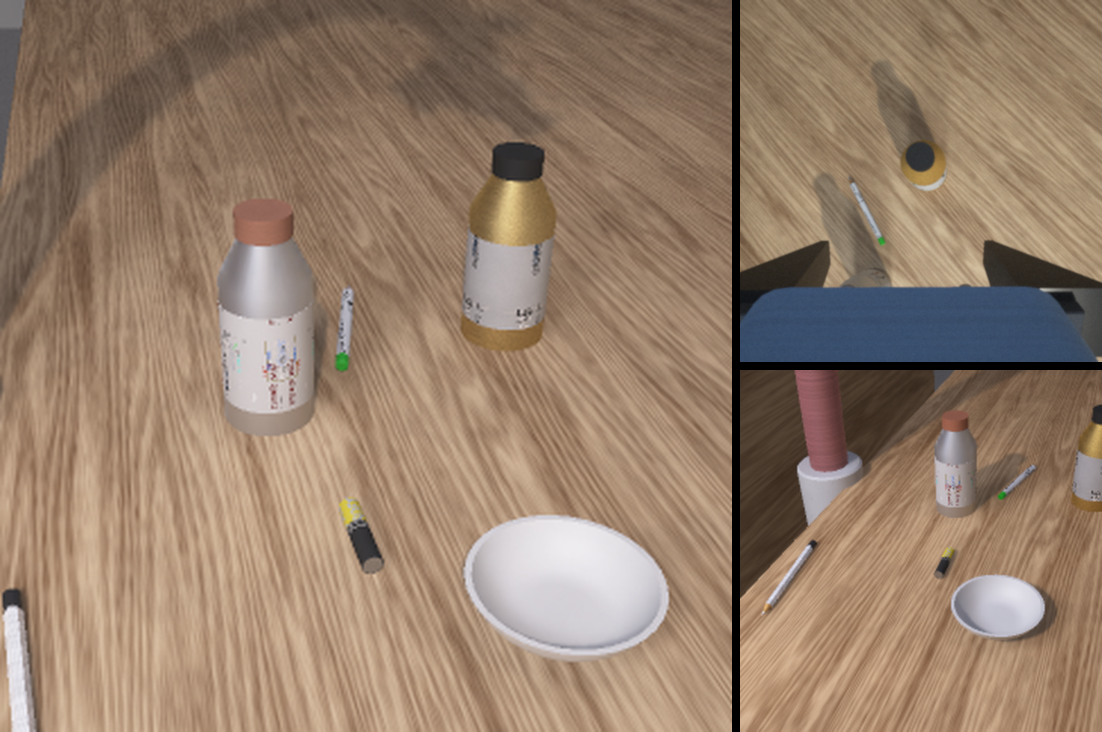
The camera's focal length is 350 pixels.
Operator: Of the two, the bottle at (x=924, y=165) and the pen at (x=867, y=213), which is closest to the camera?
Robot: bottle
Operator: Has point (x=1049, y=50) got more than 1 m of space between it and the camera?
Robot: No
Operator: Camera-to-point (x=957, y=249) range (m)? Leave out the unit.
Robot: 0.458
Operator: 0.3 m — is point (x=1056, y=144) closer than that to the camera?
Robot: No
